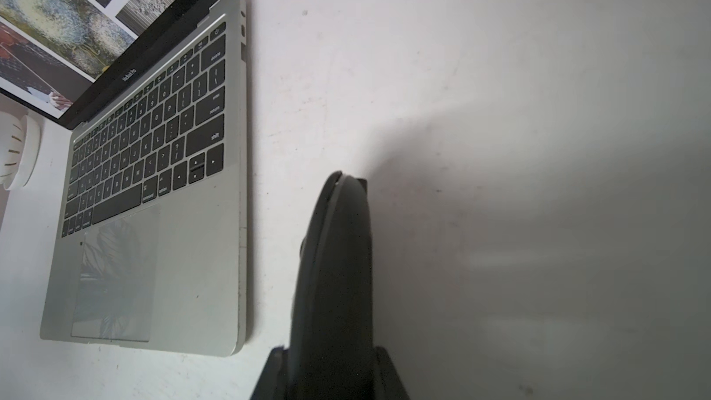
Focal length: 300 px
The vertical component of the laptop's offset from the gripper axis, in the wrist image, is ten centimetres up.
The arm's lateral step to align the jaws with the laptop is twenty centimetres left.
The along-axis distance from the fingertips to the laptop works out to twenty-one centimetres.
